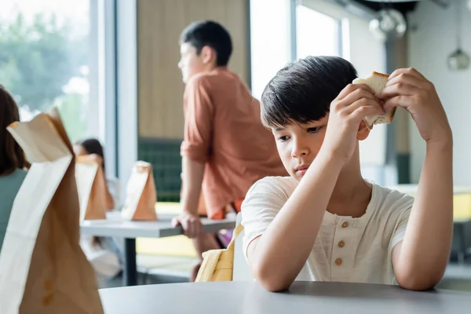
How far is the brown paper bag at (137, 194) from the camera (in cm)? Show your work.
Edge pixels: (139, 160), (138, 220)
Actual size ~ 24.4 cm
Size in the image = sqrt((139 - 138)**2 + (220 - 160)**2) = 60 px
Focal length ~ 600 px
Depth = focal length * actual size / size in the image = 600 * 24.4 / 60 = 244.0 cm
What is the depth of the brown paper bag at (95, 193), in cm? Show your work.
Edge pixels: (87, 154), (97, 219)
Actual size ~ 26.8 cm
Size in the image = sqrt((97 - 87)**2 + (219 - 154)**2) = 66 px
Depth = focal length * actual size / size in the image = 600 * 26.8 / 66 = 243.6 cm
